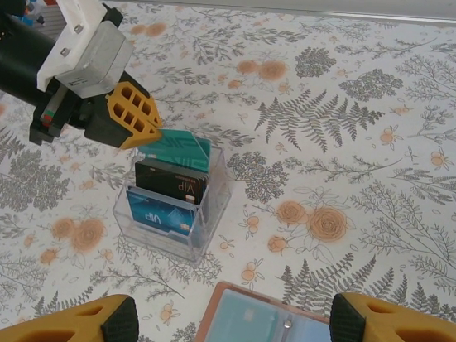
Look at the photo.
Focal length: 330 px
**Question:** Is the separation between the card stand at pixel <190, 248> and the tool tip below 57 cm? Answer in JSON.
**Answer:** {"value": true}

